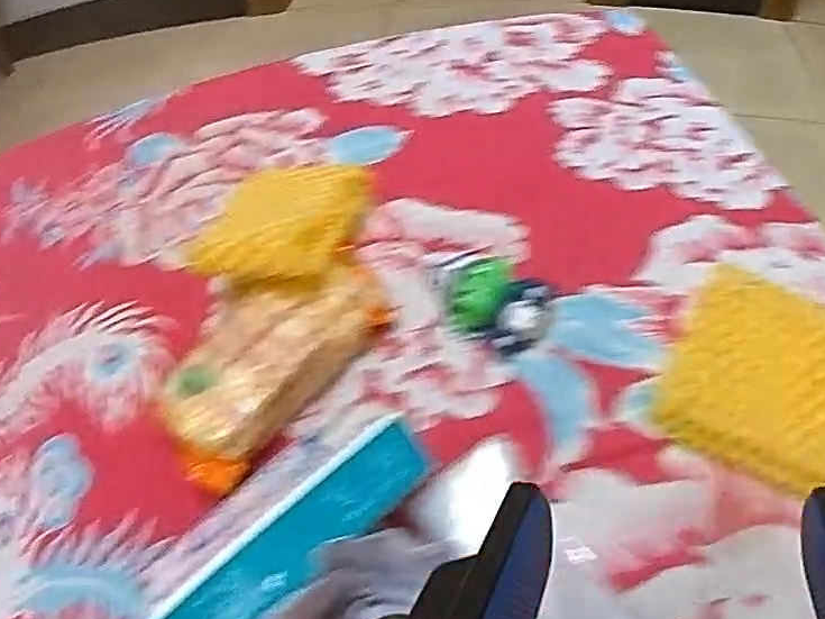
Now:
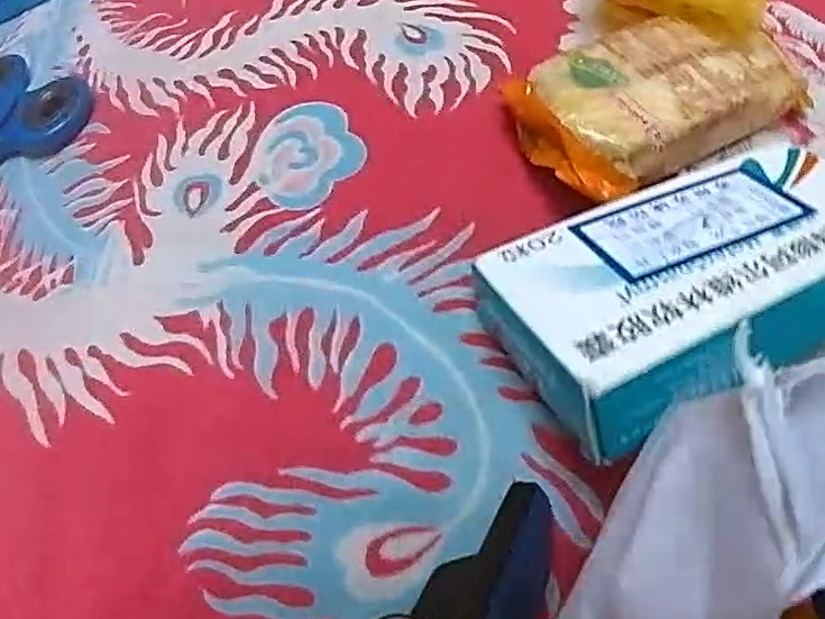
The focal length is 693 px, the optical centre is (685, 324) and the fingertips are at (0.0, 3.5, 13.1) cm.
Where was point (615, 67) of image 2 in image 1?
[209, 368]
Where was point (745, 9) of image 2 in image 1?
[307, 263]
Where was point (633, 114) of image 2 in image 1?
[224, 408]
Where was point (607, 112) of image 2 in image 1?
[204, 415]
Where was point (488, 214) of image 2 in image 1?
[164, 505]
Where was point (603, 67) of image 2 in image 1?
[201, 372]
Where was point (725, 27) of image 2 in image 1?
[300, 282]
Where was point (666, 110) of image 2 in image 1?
[247, 395]
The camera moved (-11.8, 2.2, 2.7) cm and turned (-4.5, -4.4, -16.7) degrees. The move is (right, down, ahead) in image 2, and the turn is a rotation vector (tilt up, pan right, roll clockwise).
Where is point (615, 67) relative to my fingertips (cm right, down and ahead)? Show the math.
Match in image 1: (209, 368)
Lens distortion: too large to triangulate
Depth ≈ 17.1 cm
Right of the camera ≈ -1.8 cm
Down from the camera ≈ -6.7 cm
Offset = (right, down, depth) − fingertips = (-1.8, -6.7, 17.1) − (0.0, 3.5, 13.1) = (-1.8, -10.2, 4.0) cm
Between the fingers? no
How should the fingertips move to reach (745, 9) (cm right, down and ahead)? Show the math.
Match in image 1: (307, 263)
Lens distortion: too large to triangulate
Depth ≈ 19.5 cm
Right of the camera ≈ 1.8 cm
Down from the camera ≈ -9.6 cm
Offset = (right, down, depth) − fingertips = (1.8, -9.6, 19.5) − (0.0, 3.5, 13.1) = (1.8, -13.1, 6.4) cm
Between the fingers? no
